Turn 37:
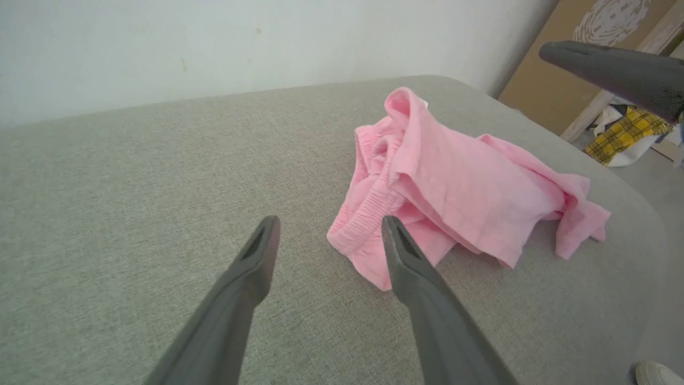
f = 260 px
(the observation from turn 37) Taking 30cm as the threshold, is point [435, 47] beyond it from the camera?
Yes

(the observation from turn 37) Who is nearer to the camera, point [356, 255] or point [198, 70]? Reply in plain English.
Of point [356, 255] and point [198, 70], the camera is closer to point [356, 255].

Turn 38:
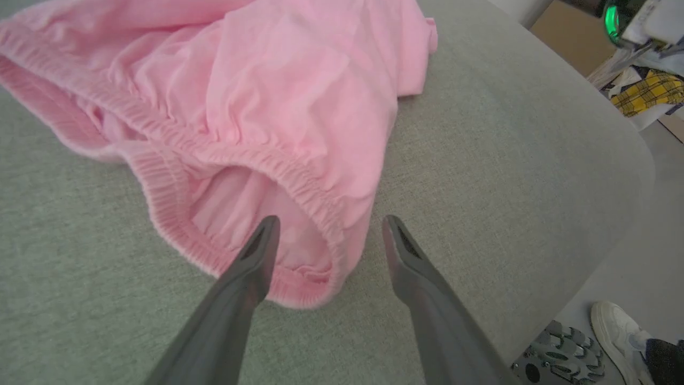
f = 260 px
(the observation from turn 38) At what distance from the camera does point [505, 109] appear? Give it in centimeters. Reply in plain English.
Relative to the camera, point [505, 109] sits at a depth of 25.9cm.

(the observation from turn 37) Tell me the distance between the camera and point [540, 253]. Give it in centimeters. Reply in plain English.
The camera depth at point [540, 253] is 24.7cm.

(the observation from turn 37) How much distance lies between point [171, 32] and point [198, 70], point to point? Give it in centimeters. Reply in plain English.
Between point [171, 32] and point [198, 70], the distance is 6.6cm.

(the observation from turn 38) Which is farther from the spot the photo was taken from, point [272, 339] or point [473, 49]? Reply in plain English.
Of the pair point [272, 339] and point [473, 49], the one farther out is point [473, 49].

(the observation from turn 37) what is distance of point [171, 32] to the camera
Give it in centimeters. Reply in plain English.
Point [171, 32] is at a depth of 38.5cm.

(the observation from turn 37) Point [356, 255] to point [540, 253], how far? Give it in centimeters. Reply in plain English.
The distance from point [356, 255] to point [540, 253] is 19.4cm.

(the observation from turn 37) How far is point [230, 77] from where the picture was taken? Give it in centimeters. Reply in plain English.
From the lens, point [230, 77] is about 47.8cm away.

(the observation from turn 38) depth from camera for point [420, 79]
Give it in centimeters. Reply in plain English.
Point [420, 79] appears at a camera distance of 20.8cm.

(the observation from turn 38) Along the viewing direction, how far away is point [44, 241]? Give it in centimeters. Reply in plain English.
Seen from the camera, point [44, 241] lies at a depth of 10.8cm.

